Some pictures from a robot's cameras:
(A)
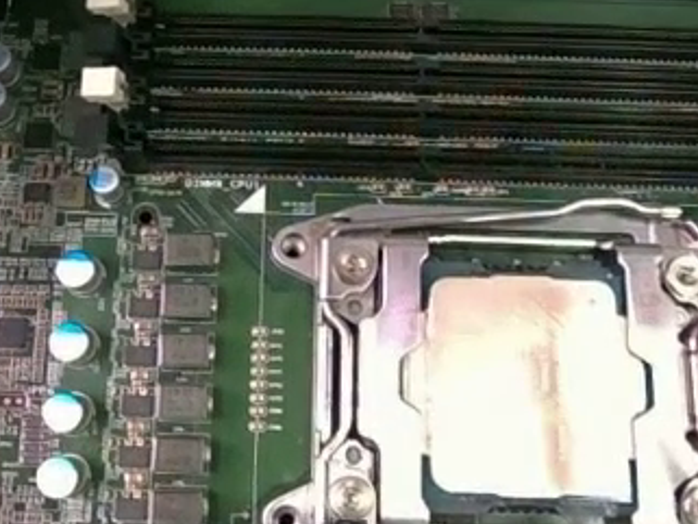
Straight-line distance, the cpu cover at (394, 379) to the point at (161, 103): 77mm.
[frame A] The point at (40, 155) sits 184mm from the camera.
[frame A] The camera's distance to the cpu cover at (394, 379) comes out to 175mm.
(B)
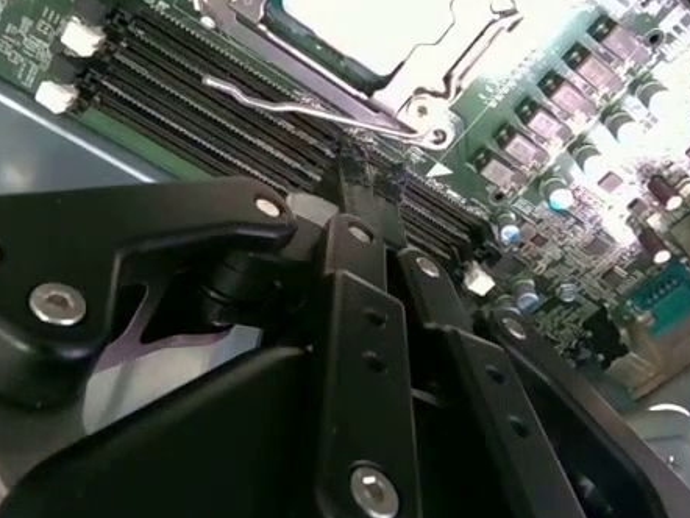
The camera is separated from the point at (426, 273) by 124mm.
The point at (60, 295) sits 71mm from the camera.
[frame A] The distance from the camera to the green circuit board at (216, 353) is 178mm.
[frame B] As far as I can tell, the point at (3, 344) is 64mm from the camera.
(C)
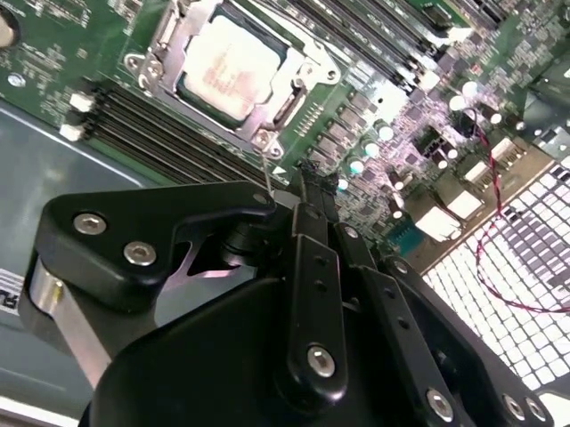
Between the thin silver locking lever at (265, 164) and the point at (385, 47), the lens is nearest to the point at (385, 47).
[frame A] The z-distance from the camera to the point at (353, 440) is 174mm.
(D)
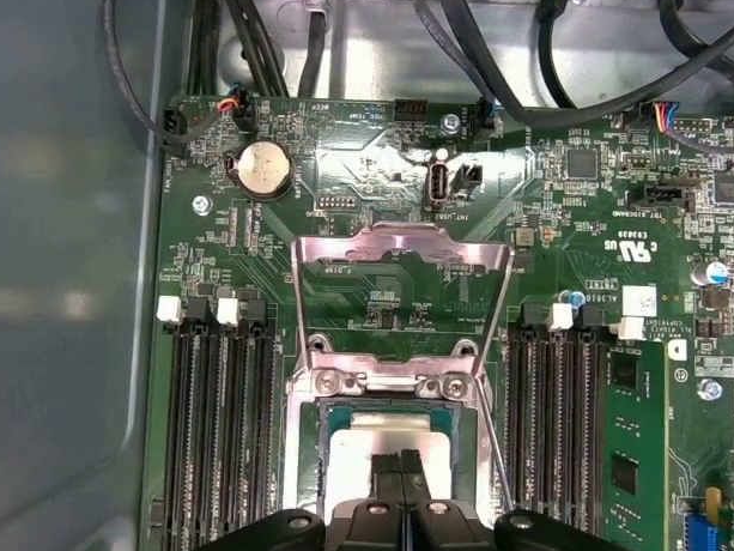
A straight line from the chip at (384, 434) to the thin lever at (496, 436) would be 42mm long.
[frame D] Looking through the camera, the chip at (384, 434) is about 165mm away.
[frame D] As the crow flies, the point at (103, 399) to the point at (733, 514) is 211mm.
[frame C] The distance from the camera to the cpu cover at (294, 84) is 194mm.
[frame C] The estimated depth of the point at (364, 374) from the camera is 73mm.
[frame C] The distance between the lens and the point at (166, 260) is 73mm.
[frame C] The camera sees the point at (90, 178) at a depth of 215mm.
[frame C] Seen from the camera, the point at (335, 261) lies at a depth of 95mm.
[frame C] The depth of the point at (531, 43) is 184mm.
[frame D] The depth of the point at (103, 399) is 152mm.
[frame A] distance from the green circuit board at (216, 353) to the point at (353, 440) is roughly 33mm
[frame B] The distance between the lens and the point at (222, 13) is 172mm.
